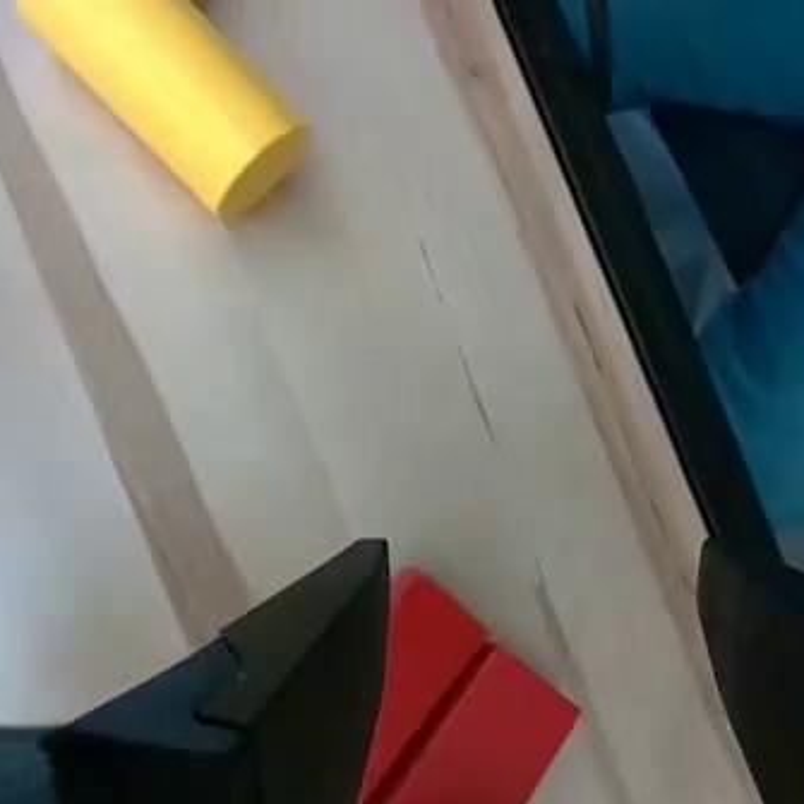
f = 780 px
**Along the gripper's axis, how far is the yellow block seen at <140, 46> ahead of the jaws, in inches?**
Roughly 3.3 in ahead of the tips.

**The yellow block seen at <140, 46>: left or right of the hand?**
Going by the photo, left.

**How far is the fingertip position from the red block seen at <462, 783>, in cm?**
About 10.2 cm.

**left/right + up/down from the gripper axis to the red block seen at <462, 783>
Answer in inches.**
The gripper should go 0.4 in left and 3.4 in down.

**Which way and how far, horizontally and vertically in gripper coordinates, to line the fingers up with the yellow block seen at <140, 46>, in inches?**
Move 3.1 in left and 3.1 in up.

